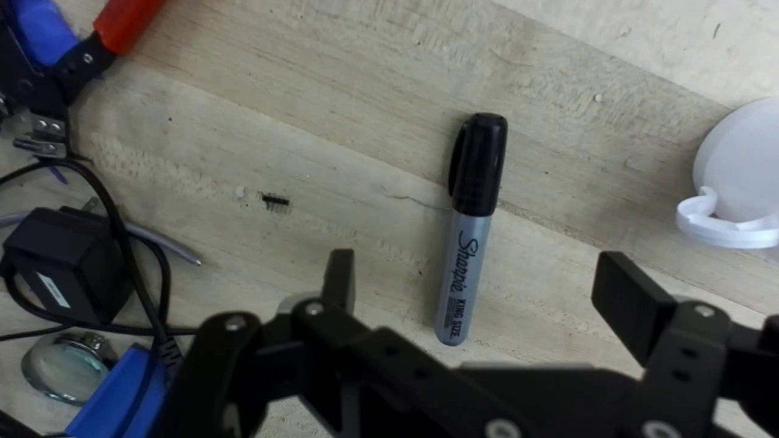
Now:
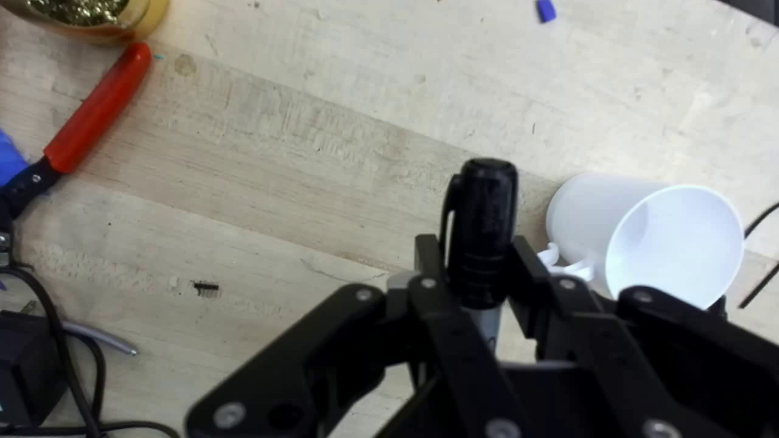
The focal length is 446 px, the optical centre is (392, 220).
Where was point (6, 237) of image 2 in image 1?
[61, 126]
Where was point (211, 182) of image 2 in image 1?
[285, 77]
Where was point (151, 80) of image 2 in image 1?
out of view
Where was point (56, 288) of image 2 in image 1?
[116, 186]
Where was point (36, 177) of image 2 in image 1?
[88, 57]
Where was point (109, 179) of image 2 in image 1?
[169, 65]
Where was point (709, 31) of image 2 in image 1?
out of view
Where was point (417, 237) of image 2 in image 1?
moved
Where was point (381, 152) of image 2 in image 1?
[499, 51]
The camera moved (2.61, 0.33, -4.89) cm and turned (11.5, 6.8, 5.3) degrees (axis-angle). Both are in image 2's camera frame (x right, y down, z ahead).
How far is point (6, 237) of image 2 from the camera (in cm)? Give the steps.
Match in image 1: (61, 126)
Lens distortion: small
With the camera's turn undone = (61, 126) rotated by (-11.5, -6.8, -5.3) degrees = (-27, 248)
Parallax in x = -27 - 6 = -33 px
Pixels from centre = -27 - 392 = -419 px
Depth = (focal length * move right - pixels from centre * move ahead) / parallax = (446 * 2.61 - (-419) * (-4.89)) / (-33) = (1164.06 - 2048.91) / (-33) = -884.85 / (-33) = 26.8 cm
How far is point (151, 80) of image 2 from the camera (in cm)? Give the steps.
Match in image 1: out of view, so can't triangulate
Depth ≈ 26.1 cm
